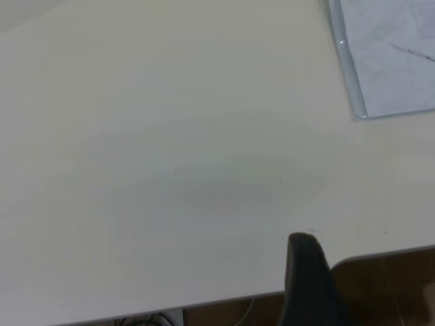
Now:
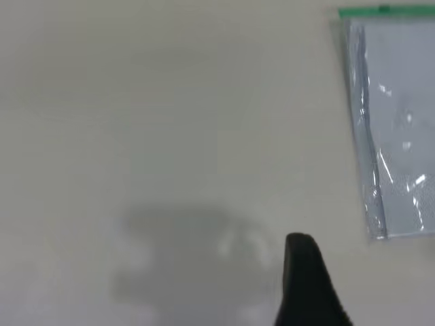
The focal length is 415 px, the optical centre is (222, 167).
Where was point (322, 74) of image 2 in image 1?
[310, 17]
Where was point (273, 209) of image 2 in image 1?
[277, 103]
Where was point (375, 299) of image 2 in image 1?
[362, 159]
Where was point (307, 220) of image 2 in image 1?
[304, 109]
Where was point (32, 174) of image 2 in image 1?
[103, 89]
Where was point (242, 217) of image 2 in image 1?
[254, 109]
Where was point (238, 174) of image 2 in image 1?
[250, 82]
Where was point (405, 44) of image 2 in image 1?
out of view
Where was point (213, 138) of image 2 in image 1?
[231, 61]
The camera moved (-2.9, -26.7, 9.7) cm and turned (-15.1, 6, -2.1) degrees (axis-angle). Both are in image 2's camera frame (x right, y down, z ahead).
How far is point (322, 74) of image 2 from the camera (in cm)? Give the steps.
In image 1: (310, 17)
Lens distortion: small
Corrected for the turn = (310, 17) rotated by (15.1, -6, 2.1) degrees = (283, -116)
Disparity in y = -116 − 74 = -190 px
Pixels from centre = -116 − 167 = -283 px
Depth = (focal length × move down − pixels from centre × move ahead) ÷ disparity = (415 × (-26.7) − (-283) × 9.7) ÷ (-190) = (-11080.5 − (-2745.1)) ÷ (-190) = -8335.4 ÷ (-190) = 43.9 cm
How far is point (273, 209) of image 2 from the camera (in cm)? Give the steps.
In image 1: (277, 103)
Lens distortion: small
Corrected for the turn = (277, 103) rotated by (15.1, -6, 2.1) degrees = (240, -14)
Disparity in y = -14 − 209 = -223 px
Pixels from centre = -14 − 167 = -181 px
Depth = (focal length × move down − pixels from centre × move ahead) ÷ disparity = (415 × (-26.7) − (-181) × 9.7) ÷ (-223) = (-11080.5 − (-1755.7)) ÷ (-223) = -9324.8 ÷ (-223) = 41.8 cm
